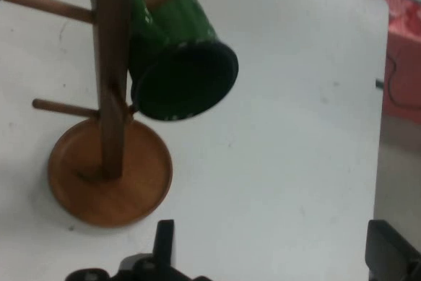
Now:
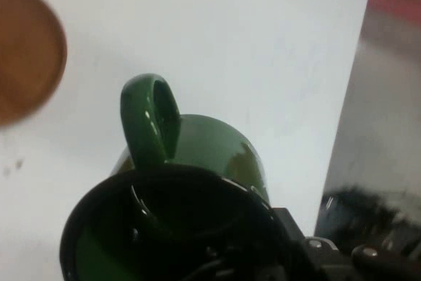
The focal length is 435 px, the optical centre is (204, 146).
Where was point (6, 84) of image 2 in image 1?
[131, 193]
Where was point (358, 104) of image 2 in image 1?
[376, 199]
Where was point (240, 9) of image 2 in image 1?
[287, 131]
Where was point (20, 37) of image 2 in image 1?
[138, 160]
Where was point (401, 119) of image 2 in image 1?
[417, 211]
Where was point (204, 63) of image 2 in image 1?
[266, 171]
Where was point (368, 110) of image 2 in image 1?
[386, 204]
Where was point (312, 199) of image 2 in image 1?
[362, 274]
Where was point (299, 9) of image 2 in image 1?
[330, 128]
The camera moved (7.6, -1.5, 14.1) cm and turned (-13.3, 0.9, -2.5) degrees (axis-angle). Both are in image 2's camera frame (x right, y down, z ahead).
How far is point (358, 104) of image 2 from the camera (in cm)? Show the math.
Same point in image 1: (376, 199)
Lens distortion: small
Without the rotation = (376, 199) rotated by (13.3, -0.9, 2.5) degrees = (367, 105)
Parallax in x = 367 − 358 = 9 px, too small to triangulate
Estimated depth ≈ 116.0 cm
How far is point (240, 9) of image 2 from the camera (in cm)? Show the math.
Same point in image 1: (287, 131)
Lens distortion: small
Without the rotation = (287, 131) rotated by (13.3, -0.9, 2.5) degrees = (286, 31)
Parallax in x = 286 − 240 = 46 px
Pixels from centre = 286 − 204 = 82 px
Depth = (focal length × move right − pixels from centre × move ahead) ÷ parallax = (435 × 7.6 − 82 × 14.1) ÷ 46 = (3306 − 1156.2) ÷ 46 = 2149.8 ÷ 46 = 46.7 cm
